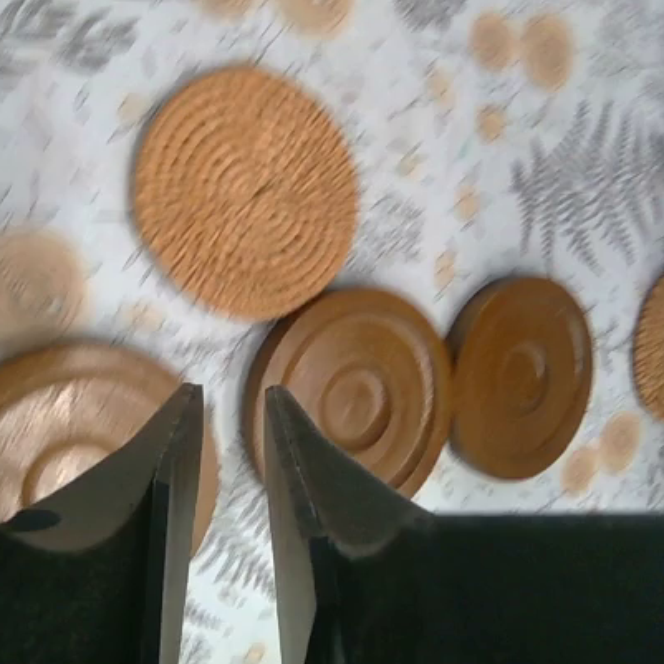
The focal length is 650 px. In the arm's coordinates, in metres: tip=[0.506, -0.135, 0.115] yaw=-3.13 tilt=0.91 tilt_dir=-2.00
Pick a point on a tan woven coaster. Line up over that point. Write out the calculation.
Tan woven coaster: at (247, 196)
Going straight down, the gripper lands at: (104, 345)
Offset right in the image: about 0.060 m
Offset up in the image: about 0.056 m
Image right, in the arm's axes = (cos(yaw), sin(yaw)) = (cos(-3.13), sin(-3.13)) = (-1.000, -0.012)
Image up, in the arm's axes = (-sin(yaw), cos(yaw)) = (0.012, -1.000)
Move = offset right * image right + offset up * image up = 0.060 * (-1.000, -0.012) + 0.056 * (0.012, -1.000) = (-0.059, -0.057) m
New position = tip + move = (0.506, -0.135) + (-0.059, -0.057) = (0.447, -0.192) m
Distance to move = sqrt((-0.059)^2 + (-0.057)^2) = 0.082 m
Lined up before moving (within 0.02 m)? 0.082 >= 0.02, so no
